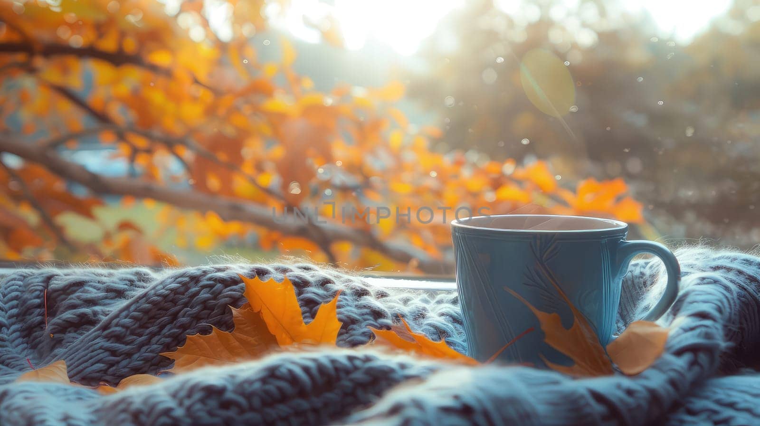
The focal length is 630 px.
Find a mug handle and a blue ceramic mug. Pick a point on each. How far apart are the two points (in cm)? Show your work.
Mug handle: pixel (669, 268), depth: about 31.5 cm
Blue ceramic mug: pixel (545, 280), depth: about 31.0 cm
Gap across the image: about 6.4 cm
Depth gap = 31.5 - 31.0 = 0.5 cm
Straight-line distance = sqrt(gap across the image^2 + depth gap^2) = sqrt(6.4^2 + 0.5^2) = 6.4 cm
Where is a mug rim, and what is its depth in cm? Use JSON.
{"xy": [610, 230], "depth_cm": 31.3}
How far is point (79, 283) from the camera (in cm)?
41.5
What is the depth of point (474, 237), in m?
0.326
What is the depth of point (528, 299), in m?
0.312
